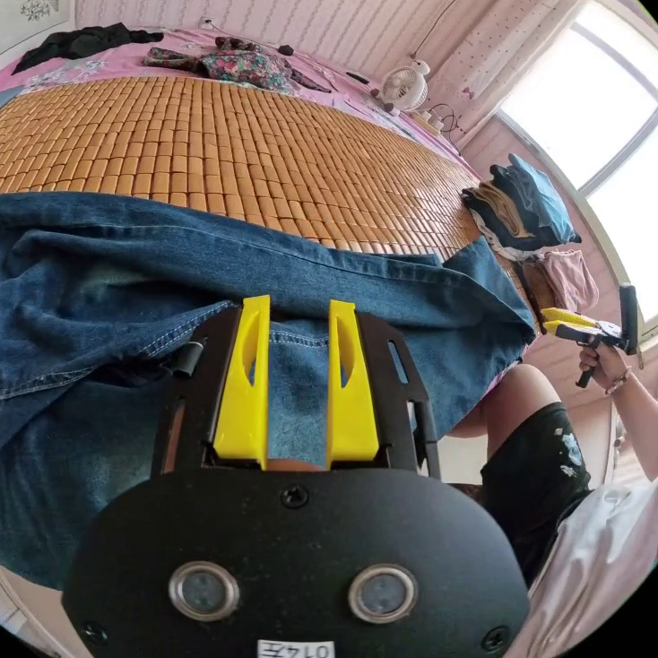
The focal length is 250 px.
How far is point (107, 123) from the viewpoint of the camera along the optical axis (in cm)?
23.2

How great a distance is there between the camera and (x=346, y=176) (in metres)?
0.465

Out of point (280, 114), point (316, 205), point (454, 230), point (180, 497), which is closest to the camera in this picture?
point (180, 497)

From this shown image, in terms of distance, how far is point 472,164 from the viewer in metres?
1.512

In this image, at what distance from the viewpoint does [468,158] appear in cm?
151.9

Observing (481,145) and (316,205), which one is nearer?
(316,205)

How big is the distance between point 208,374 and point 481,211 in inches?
36.91

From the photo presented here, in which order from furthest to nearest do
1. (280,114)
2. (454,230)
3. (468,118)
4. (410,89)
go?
(468,118)
(410,89)
(454,230)
(280,114)

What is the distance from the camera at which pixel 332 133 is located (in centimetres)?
52.7

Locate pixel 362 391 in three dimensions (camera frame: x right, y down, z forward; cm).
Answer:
(1.1, 2.0, 8.2)

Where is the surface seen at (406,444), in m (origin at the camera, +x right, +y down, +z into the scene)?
(0.023, 0.034, 0.069)

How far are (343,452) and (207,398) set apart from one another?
4.4 centimetres

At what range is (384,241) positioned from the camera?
425mm

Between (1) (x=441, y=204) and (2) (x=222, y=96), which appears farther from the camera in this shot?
(1) (x=441, y=204)

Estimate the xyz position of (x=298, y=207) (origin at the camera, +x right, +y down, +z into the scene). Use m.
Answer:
(-0.045, -0.187, 0.359)

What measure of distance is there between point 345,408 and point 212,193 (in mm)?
342

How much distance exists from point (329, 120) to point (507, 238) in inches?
25.99

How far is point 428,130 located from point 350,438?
1636 mm

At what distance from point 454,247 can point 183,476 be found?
65.4 cm

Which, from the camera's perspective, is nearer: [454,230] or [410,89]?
[454,230]

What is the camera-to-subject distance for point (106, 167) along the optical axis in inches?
8.67

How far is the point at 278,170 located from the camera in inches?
14.70

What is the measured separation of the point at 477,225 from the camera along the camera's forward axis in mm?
726
